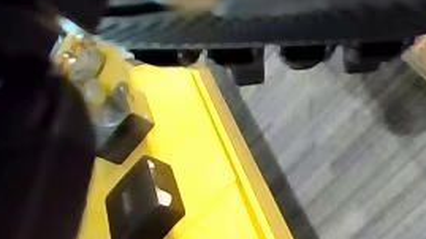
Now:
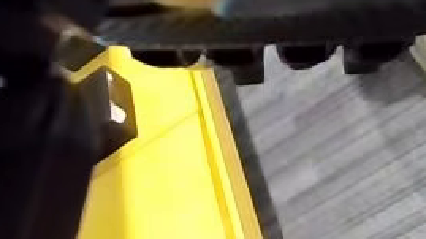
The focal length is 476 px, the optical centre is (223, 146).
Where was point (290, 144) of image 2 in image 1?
[332, 192]
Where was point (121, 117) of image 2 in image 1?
[167, 200]
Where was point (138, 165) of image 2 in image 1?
out of view
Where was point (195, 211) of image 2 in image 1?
out of view
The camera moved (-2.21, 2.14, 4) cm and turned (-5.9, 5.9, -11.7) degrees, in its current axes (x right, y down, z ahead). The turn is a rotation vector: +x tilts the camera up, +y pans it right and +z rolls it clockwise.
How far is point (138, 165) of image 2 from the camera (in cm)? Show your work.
Same point in image 1: out of view, so can't triangulate
Depth ≈ 62.4 cm
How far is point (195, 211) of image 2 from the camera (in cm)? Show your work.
Same point in image 1: out of view, so can't triangulate
Depth ≈ 54.6 cm
